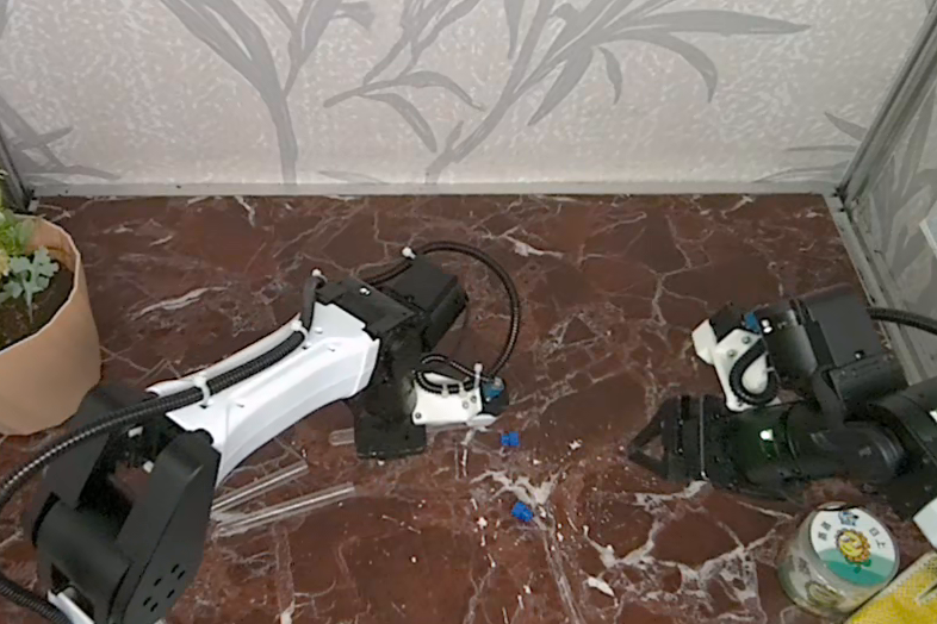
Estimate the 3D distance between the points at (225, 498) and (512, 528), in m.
0.304
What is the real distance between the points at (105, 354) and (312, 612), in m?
0.404
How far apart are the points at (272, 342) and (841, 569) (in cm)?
58.1
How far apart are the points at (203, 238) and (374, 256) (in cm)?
23.8
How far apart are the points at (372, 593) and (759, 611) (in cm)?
38.2
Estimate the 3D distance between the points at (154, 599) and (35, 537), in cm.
8.4
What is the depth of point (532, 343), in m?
1.067
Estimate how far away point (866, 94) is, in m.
1.154
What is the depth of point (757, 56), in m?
1.115
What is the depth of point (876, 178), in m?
1.220
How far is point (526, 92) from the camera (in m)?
1.154
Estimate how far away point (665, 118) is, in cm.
119.1
